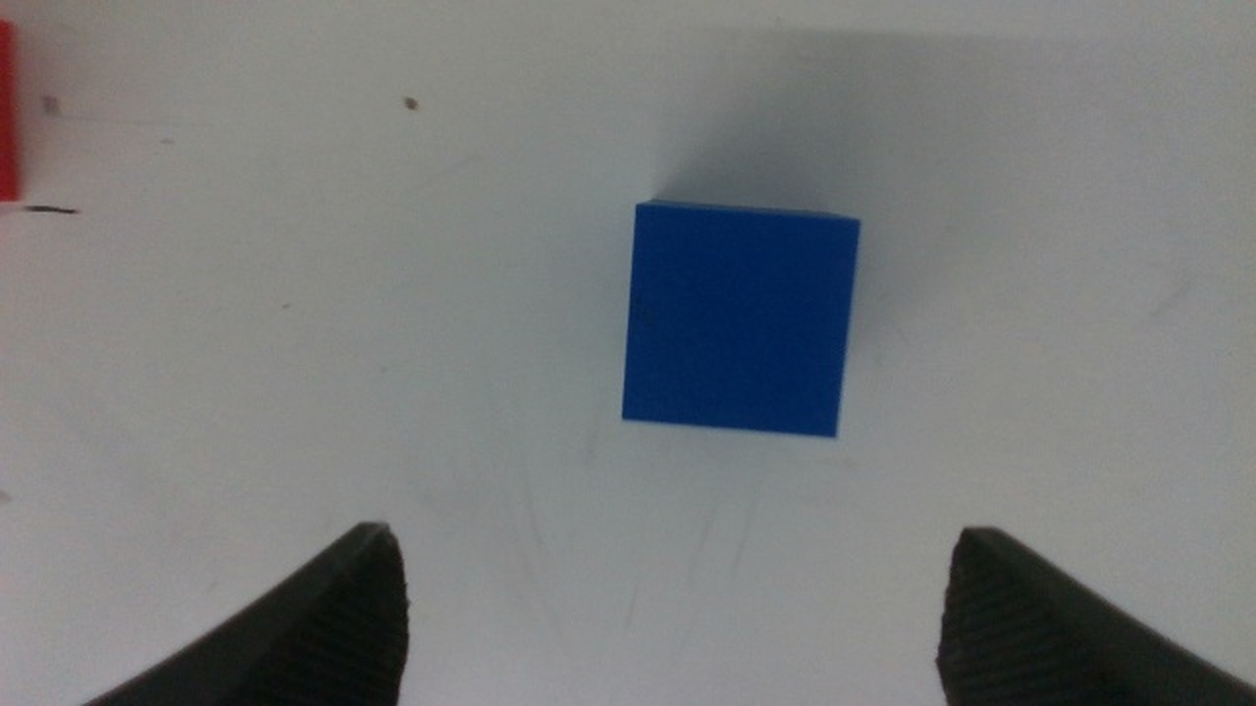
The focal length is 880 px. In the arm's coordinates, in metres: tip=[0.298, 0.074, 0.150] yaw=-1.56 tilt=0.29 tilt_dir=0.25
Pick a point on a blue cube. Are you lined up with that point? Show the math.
Blue cube: pixel (742, 271)
Going straight down, the gripper lands at: (682, 438)
Error right in the image ≈ 0.013 m
Error up in the image ≈ 0.046 m
Image right, in the arm's axes = (cos(yaw), sin(yaw)) = (cos(-1.56), sin(-1.56)) = (0.011, -1.000)
Image up, in the arm's axes = (-sin(yaw), cos(yaw)) = (1.000, 0.011)
Move = error right × image right + error up × image up = 0.013 × (0.011, -1.000) + 0.046 × (1.000, 0.011) = (0.046, -0.012) m
Goal = tip + move = (0.298, 0.074) + (0.046, -0.012) = (0.344, 0.062) m
Distance to move = √(0.046² + (-0.012)²) = 0.048 m
Lined up (within 0.02 m)? 0.048 ≥ 0.02, so no
